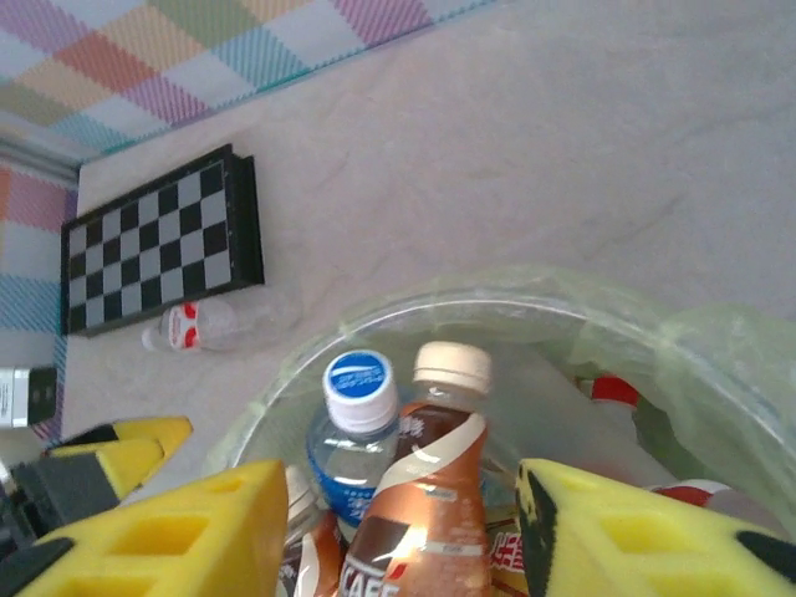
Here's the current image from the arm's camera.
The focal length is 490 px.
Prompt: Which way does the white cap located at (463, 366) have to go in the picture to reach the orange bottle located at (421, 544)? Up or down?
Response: down

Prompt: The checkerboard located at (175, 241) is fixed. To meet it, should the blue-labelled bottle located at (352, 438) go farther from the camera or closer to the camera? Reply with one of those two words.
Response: farther

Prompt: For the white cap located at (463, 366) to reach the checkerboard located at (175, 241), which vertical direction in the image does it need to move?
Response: up

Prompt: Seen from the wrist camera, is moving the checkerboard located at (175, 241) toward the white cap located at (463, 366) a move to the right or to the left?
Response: right

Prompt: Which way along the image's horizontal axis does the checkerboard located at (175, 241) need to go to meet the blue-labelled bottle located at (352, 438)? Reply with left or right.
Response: right

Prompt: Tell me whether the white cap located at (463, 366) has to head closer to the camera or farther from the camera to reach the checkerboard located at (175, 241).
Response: farther

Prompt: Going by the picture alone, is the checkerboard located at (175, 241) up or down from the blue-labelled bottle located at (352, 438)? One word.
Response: up

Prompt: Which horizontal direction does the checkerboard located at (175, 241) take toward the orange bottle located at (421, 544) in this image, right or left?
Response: right

